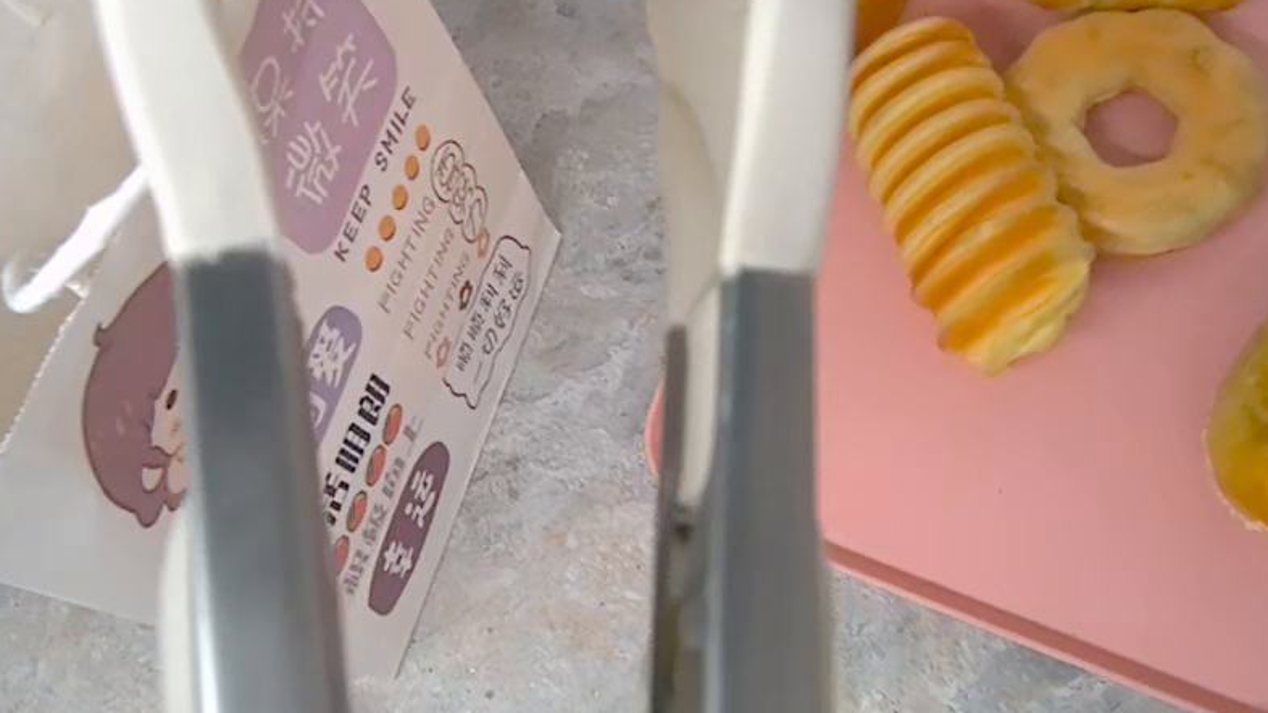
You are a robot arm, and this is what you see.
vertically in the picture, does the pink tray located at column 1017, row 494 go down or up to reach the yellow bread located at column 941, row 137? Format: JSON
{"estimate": "up"}
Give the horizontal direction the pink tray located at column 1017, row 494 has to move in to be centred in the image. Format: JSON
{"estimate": "left"}
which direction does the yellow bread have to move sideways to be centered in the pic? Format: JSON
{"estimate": "left"}
